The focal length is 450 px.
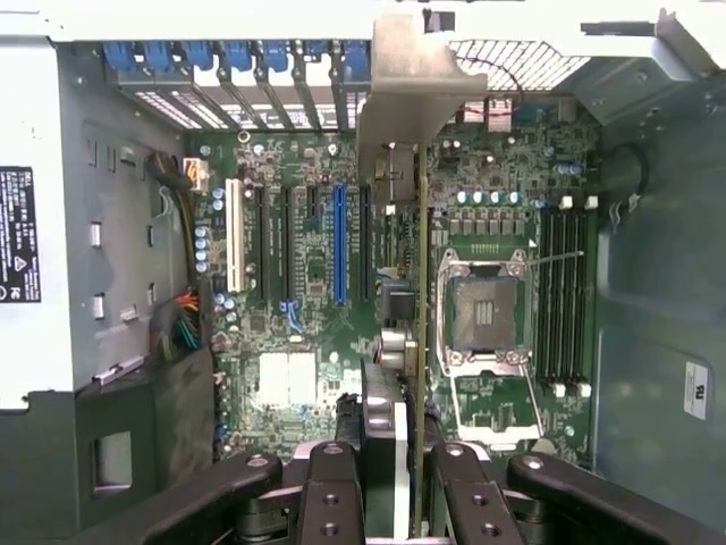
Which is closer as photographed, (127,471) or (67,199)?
(67,199)

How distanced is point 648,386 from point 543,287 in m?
0.099

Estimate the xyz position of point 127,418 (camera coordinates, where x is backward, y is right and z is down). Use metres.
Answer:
(-0.234, -0.124, 0.074)

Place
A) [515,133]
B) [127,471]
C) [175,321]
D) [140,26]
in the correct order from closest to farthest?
[140,26]
[127,471]
[175,321]
[515,133]

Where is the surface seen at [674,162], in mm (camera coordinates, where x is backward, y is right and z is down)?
(-265, 187, -69)

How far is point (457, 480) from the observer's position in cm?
9.2

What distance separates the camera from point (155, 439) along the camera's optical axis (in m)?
0.248

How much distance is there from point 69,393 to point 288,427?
0.183 metres

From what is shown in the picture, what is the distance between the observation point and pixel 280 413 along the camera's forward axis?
363 mm

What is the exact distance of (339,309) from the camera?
14.09 inches

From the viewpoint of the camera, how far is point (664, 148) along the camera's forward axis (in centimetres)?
27.5

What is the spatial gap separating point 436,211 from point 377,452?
0.869ft

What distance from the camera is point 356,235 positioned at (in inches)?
13.87

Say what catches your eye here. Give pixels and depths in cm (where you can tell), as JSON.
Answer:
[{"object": "gpu", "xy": [423, 283]}, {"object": "CPU socket", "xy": [483, 312], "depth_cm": 35.8}]

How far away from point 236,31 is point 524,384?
318 mm

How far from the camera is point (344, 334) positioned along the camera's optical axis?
14.13 inches

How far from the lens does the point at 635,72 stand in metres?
0.237
